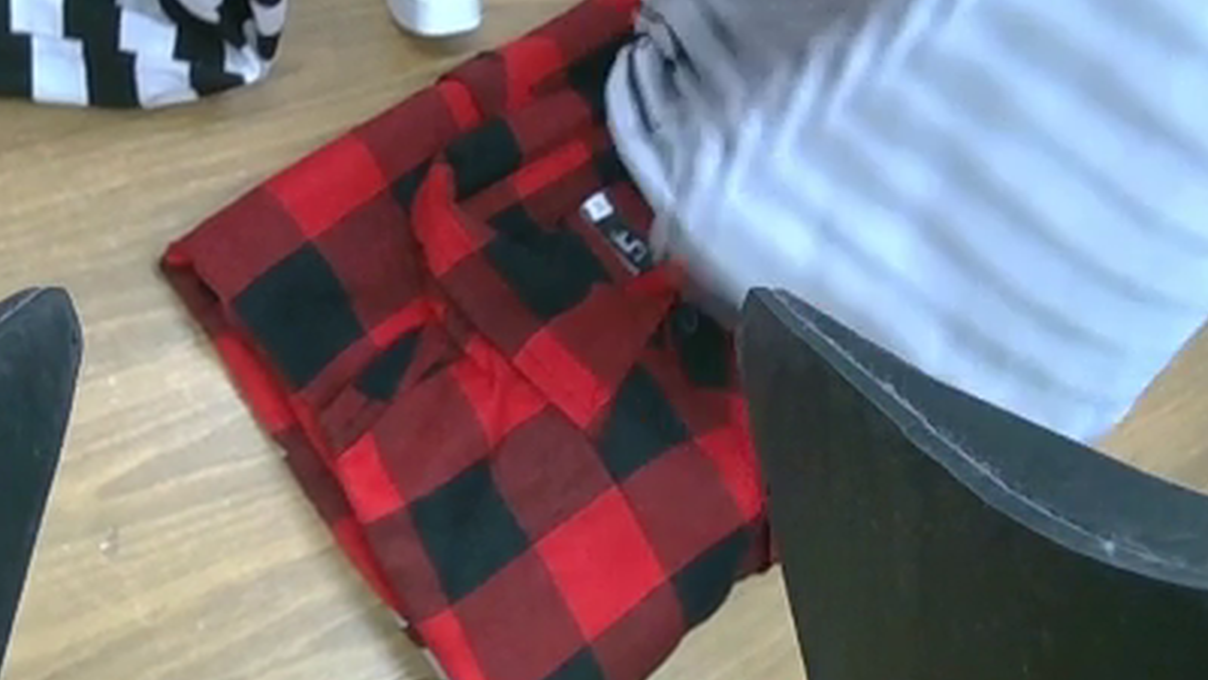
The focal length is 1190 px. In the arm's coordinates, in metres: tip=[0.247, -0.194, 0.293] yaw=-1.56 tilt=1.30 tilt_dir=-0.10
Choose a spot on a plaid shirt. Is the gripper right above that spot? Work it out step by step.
Plaid shirt: at (496, 397)
Going straight down, the gripper lands at: (105, 538)
Offset right in the image ≈ 0.126 m
Offset up in the image ≈ 0.051 m
Image right, in the arm's axes = (cos(yaw), sin(yaw)) = (cos(-1.56), sin(-1.56)) = (0.011, -1.000)
Image up, in the arm's axes = (-sin(yaw), cos(yaw)) = (1.000, 0.011)
Move = offset right * image right + offset up * image up = 0.126 * (0.011, -1.000) + 0.051 * (1.000, 0.011) = (0.052, -0.125) m
Goal = tip + move = (0.247, -0.194) + (0.052, -0.125) = (0.299, -0.319) m
Length of the move = sqrt(0.052^2 + (-0.125)^2) = 0.135 m
Lined up (within 0.02 m)? 0.135 >= 0.02, so no
